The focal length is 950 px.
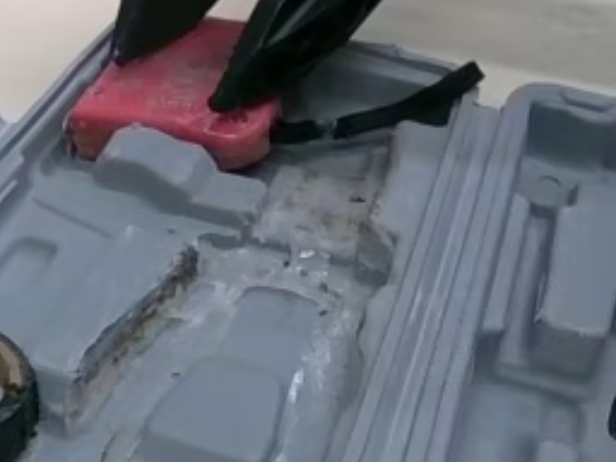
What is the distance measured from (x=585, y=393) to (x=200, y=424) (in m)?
0.09

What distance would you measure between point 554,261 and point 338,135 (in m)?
0.08

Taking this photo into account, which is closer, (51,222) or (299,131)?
(51,222)

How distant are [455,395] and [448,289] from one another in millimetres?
36

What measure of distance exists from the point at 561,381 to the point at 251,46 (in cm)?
12.3

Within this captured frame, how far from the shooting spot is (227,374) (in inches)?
8.58

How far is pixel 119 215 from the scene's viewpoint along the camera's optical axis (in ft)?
0.85

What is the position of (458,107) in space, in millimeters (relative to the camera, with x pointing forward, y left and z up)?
(296, -44, 36)

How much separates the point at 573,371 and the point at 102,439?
109mm

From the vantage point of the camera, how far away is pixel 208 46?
0.31 metres

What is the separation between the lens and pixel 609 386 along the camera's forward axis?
22.2 centimetres

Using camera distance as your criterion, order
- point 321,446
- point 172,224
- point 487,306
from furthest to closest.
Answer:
point 172,224 → point 487,306 → point 321,446

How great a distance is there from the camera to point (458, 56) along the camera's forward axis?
36.5cm

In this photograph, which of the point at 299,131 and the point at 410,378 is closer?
the point at 410,378

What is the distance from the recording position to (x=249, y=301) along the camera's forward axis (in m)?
0.24

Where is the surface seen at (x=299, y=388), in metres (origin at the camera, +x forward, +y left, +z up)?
(0.217, 0.002, -0.037)

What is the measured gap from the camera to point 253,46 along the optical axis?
0.881 ft

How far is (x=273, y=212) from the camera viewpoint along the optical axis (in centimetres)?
26.8

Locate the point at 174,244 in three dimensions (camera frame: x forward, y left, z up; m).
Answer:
(0.247, 0.035, -0.004)

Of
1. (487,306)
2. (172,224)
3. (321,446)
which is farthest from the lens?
(172,224)

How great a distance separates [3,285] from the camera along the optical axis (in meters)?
0.23

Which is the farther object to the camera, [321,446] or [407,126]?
[407,126]

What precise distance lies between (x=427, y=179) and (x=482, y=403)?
0.08 metres
